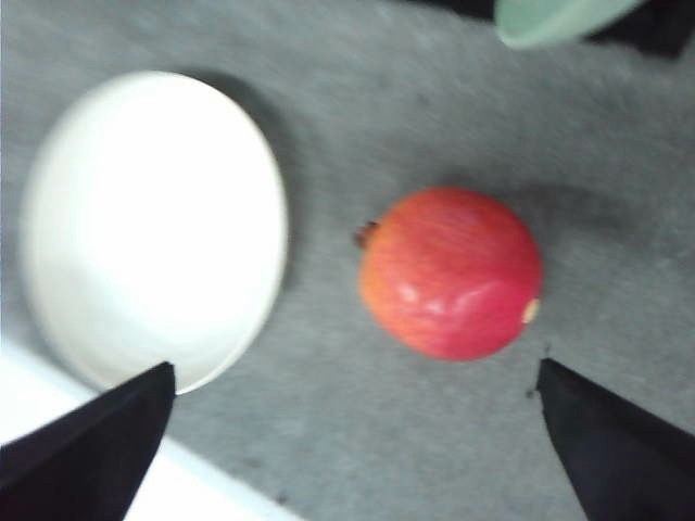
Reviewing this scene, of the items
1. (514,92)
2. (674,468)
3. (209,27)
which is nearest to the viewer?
(674,468)

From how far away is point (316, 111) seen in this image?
0.960 ft

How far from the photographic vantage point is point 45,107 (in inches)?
14.68

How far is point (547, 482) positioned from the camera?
24.7 centimetres

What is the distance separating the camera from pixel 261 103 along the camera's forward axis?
1.006 ft

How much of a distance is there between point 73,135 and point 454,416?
12.11 inches

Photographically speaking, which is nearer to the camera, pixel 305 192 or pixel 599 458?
pixel 599 458

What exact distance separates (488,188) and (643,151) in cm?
7.2

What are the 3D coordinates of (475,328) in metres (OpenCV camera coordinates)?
(0.048, 0.028, 0.199)

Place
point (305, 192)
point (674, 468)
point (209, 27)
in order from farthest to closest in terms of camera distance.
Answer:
point (209, 27) > point (305, 192) > point (674, 468)

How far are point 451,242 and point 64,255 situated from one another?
286 millimetres

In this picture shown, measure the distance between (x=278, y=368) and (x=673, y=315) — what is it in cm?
21.2

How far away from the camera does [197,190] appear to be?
0.318 metres

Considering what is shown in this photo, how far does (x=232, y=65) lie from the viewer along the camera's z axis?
1.032ft

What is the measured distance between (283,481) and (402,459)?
0.257 feet

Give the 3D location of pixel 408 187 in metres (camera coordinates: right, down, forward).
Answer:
(0.029, -0.040, 0.273)

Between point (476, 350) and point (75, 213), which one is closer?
point (476, 350)

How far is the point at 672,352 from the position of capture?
0.229m

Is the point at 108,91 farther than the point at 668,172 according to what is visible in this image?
Yes

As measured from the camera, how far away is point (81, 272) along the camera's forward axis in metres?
0.346

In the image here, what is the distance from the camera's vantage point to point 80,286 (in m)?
0.345

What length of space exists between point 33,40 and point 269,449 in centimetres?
35.6

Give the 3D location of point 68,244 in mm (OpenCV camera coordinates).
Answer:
(-202, -10, 347)
